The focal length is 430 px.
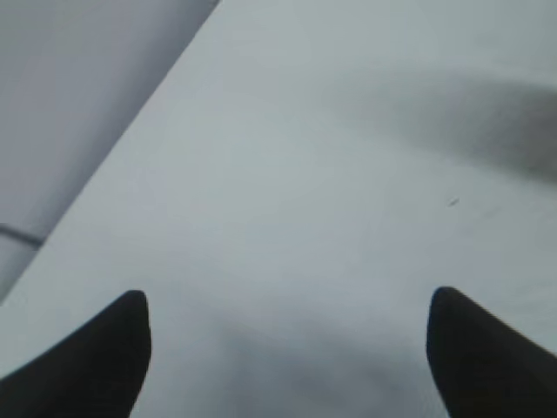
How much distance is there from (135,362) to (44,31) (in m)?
0.297

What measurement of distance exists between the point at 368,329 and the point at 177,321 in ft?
0.390

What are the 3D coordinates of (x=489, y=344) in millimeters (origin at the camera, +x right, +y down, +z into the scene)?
(43, 30, 88)

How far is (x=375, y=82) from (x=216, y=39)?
17.2cm

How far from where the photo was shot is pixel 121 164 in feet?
1.190

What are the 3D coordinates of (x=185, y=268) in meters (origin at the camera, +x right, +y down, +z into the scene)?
(-0.061, 0.048, 0.281)

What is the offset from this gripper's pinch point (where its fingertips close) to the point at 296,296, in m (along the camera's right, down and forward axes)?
(0.007, 0.021, 0.118)

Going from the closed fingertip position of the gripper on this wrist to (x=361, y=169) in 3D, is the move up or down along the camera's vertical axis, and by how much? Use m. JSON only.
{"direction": "up", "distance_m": 0.051}

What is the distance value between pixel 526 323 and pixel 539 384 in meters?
0.131

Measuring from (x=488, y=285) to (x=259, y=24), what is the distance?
280mm

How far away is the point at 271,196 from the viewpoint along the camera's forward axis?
0.912 ft

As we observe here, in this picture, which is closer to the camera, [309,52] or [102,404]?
[102,404]

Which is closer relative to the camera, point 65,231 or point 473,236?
point 473,236

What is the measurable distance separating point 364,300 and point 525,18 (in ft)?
0.649

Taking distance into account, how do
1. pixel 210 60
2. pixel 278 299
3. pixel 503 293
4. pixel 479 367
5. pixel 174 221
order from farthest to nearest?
pixel 210 60, pixel 174 221, pixel 278 299, pixel 503 293, pixel 479 367

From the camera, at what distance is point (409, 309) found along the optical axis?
0.687ft

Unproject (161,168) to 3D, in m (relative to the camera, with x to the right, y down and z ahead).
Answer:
(-0.092, -0.021, 0.337)

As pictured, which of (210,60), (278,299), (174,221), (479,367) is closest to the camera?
(479,367)

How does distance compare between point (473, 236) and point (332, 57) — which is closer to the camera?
point (473, 236)

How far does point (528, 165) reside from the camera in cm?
21.9

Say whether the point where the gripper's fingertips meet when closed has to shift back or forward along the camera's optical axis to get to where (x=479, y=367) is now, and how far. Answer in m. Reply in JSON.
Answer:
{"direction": "back", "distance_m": 0.028}

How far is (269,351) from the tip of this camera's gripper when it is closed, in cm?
12.1

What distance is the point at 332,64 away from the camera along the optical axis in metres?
0.312

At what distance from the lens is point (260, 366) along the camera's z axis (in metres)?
0.228

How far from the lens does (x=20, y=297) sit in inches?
13.29

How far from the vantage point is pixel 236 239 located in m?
0.274

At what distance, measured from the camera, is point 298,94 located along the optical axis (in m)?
0.312
